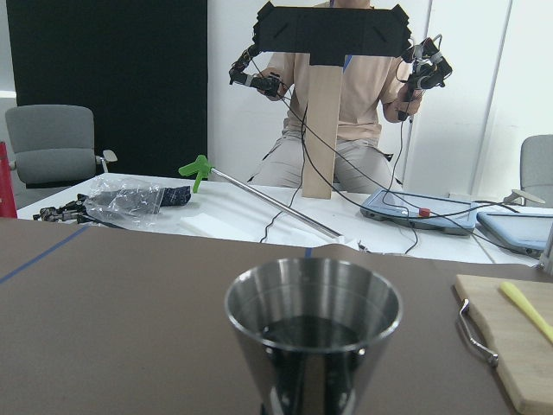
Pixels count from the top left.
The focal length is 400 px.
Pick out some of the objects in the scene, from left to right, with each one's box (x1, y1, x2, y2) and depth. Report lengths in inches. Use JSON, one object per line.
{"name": "gray office chair", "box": [5, 105, 117, 188], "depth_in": 89.8}
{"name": "clear plastic bag", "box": [84, 176, 164, 230], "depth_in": 39.1}
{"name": "green clamp with metal rod", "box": [178, 155, 213, 193], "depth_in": 48.7}
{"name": "metal handle", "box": [211, 168, 342, 238], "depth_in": 38.1}
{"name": "wooden post", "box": [302, 66, 343, 199], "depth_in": 45.8}
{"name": "wooden cutting board", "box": [455, 275, 553, 415], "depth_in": 15.4}
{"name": "metal handle", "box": [459, 299, 499, 367], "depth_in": 16.4}
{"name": "yellow plastic utensil", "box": [499, 281, 553, 343], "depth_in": 20.5}

